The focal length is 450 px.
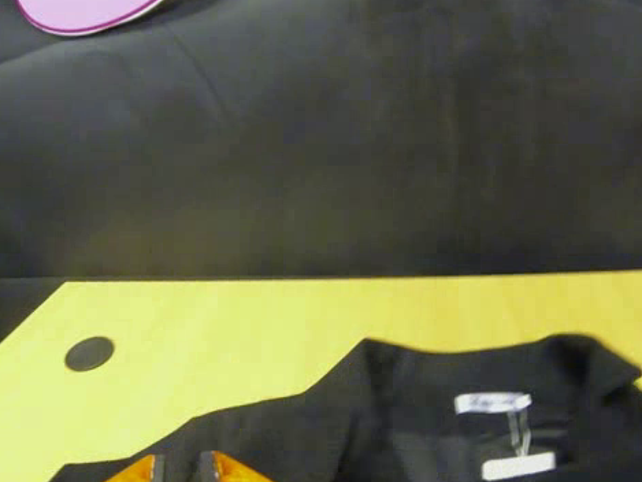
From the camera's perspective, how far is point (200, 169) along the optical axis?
18.89 inches

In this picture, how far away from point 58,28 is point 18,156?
206 millimetres

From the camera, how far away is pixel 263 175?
476mm

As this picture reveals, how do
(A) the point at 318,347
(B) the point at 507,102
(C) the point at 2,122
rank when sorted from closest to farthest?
1. (A) the point at 318,347
2. (B) the point at 507,102
3. (C) the point at 2,122

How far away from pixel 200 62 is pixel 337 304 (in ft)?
0.994

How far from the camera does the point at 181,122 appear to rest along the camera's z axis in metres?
0.457

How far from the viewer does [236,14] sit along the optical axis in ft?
1.310

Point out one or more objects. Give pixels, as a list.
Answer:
- white label (515,466)

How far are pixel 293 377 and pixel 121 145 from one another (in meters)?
0.353

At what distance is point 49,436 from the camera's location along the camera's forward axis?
0.243 meters

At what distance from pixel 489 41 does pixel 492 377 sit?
333mm

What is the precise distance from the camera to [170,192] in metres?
0.495

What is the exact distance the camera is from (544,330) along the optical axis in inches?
13.85

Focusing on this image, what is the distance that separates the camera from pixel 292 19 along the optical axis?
398 millimetres

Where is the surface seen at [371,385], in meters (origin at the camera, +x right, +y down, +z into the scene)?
(0.038, 0.104, 0.286)

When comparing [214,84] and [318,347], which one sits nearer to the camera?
[318,347]

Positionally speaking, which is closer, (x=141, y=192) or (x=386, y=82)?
(x=386, y=82)

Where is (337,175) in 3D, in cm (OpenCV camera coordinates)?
(2.0, -7.6, 46.7)
